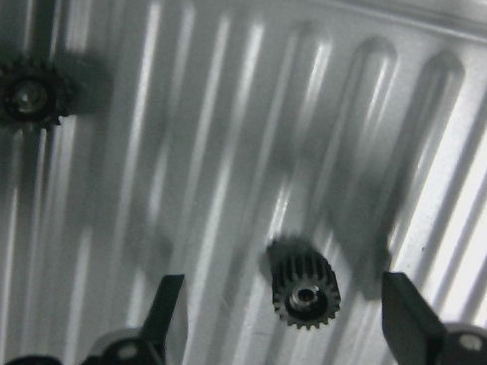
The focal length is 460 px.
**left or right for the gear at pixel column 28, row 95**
left

